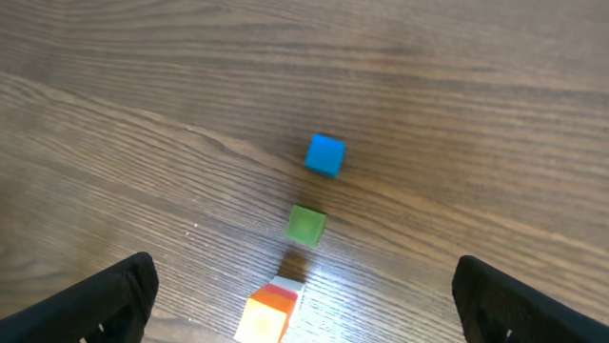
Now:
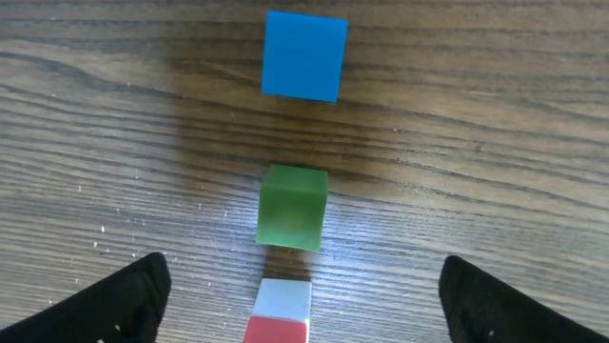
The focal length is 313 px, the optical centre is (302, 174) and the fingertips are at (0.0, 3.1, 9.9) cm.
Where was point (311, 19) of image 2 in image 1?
[331, 140]
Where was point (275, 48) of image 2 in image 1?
[314, 150]
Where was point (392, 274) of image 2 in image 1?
[354, 288]
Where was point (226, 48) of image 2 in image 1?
[291, 147]
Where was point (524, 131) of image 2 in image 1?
[431, 213]
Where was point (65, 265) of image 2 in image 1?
[164, 244]
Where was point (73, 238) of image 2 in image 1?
[177, 228]
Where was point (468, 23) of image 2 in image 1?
[403, 157]
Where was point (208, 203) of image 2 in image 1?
[259, 221]
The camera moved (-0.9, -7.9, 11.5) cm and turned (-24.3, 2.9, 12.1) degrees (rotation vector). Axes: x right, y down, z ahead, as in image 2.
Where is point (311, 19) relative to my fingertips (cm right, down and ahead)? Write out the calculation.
In image 1: (331, 140)
Lens distortion: small
Without the rotation = (331, 140) rotated by (24.3, -2.9, -12.1) degrees = (294, -14)
Disparity in y = -14 − 19 = -33 px
Pixels from centre = -14 − 174 = -188 px
Depth = (focal length × move down − pixels from centre × move ahead) / disparity = (313 × (-7.9) − (-188) × 11.5) / (-33) = (-2472.7 − (-2162)) / (-33) = -310.7 / (-33) = 9.4 cm
Right of the camera = (x − centre x) × depth / focal length = (311 − 302) × 9.4 / 313 = 0.3 cm
Down from the camera = (y − centre y) × depth / focal length = (19 − 174) × 9.4 / 313 = -4.7 cm
Offset = (right, down, depth) − fingertips = (0.3, -4.7, 9.4) − (0.0, 3.1, 9.9) = (0.3, -7.8, -0.5) cm
Is that point where the fingertips would close? no
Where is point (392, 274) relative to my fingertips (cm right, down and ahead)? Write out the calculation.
In image 1: (354, 288)
Lens distortion: small
Without the rotation = (354, 288) rotated by (24.3, -2.9, -12.1) degrees = (343, 140)
Disparity in y = 140 − 274 = -134 px
Pixels from centre = 140 − 174 = -34 px
Depth = (focal length × move down − pixels from centre × move ahead) / disparity = (313 × (-7.9) − (-34) × 11.5) / (-134) = (-2472.7 − (-391)) / (-134) = -2081.7 / (-134) = 15.5 cm
Right of the camera = (x − centre x) × depth / focal length = (392 − 302) × 15.5 / 313 = 4.5 cm
Down from the camera = (y − centre y) × depth / focal length = (274 − 174) × 15.5 / 313 = 5.0 cm
Offset = (right, down, depth) − fingertips = (4.5, 5.0, 15.5) − (0.0, 3.1, 9.9) = (4.5, 1.9, 5.6) cm
Is that point where the fingertips would close? no
